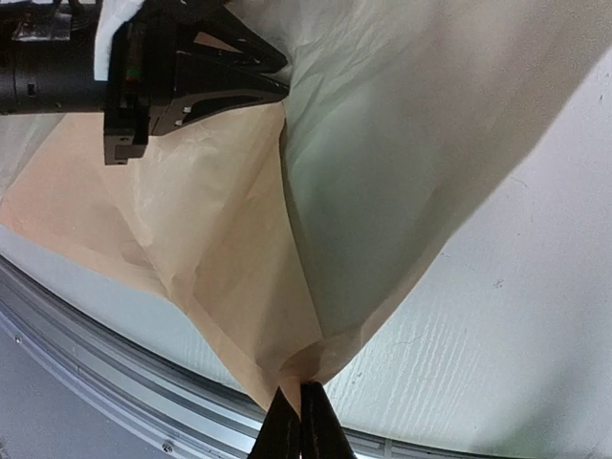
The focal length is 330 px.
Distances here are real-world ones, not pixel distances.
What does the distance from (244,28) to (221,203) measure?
108mm

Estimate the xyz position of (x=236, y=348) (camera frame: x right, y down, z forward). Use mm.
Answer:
(-44, 83, 219)

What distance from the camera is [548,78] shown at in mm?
152

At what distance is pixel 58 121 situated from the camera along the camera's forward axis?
0.820ft

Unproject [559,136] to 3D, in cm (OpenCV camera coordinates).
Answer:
(16.3, -5.9, 15.6)

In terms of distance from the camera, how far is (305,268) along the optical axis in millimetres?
200

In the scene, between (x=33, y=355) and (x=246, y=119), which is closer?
(x=246, y=119)

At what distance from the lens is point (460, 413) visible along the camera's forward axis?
186 mm

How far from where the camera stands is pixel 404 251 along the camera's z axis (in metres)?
0.18

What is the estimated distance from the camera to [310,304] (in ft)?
0.66

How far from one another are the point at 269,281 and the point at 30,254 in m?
0.30

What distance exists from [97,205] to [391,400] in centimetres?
27.3

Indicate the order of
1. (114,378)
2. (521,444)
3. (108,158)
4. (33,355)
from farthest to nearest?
(33,355) > (114,378) > (521,444) > (108,158)

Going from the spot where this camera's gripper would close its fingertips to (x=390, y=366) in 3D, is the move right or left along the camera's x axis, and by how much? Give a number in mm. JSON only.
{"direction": "right", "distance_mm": 57}

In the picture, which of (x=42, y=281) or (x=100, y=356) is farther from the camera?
(x=42, y=281)

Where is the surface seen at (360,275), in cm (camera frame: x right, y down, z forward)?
(3.7, 2.7, 19.3)

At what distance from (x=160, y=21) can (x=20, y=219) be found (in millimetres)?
310

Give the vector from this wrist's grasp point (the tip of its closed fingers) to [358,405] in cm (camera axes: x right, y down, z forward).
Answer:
(3.9, 7.1, 11.1)

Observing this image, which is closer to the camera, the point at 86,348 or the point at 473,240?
the point at 473,240

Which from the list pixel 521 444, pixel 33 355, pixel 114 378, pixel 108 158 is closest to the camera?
pixel 108 158

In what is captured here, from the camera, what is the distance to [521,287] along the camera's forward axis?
0.561ft

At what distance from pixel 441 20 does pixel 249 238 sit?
187 millimetres

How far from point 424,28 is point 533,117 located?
0.09 meters

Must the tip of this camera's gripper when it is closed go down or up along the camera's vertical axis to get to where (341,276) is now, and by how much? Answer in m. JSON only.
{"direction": "up", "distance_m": 0.023}

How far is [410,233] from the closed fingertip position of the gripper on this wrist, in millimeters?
119

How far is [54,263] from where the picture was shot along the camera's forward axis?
274mm

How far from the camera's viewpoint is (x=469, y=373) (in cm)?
18.3
